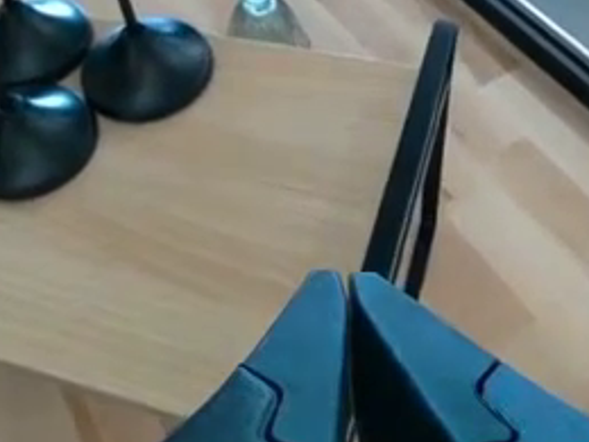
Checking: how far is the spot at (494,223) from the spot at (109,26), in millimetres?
approx 269 millimetres

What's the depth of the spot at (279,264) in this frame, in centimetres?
Estimated at 31.0 centimetres.

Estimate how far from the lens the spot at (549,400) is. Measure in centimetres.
Looks like 7.0 centimetres.

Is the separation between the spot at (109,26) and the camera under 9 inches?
Nope

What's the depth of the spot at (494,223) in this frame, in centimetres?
Roughly 48.2 centimetres.

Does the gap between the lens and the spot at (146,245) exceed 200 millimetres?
Yep

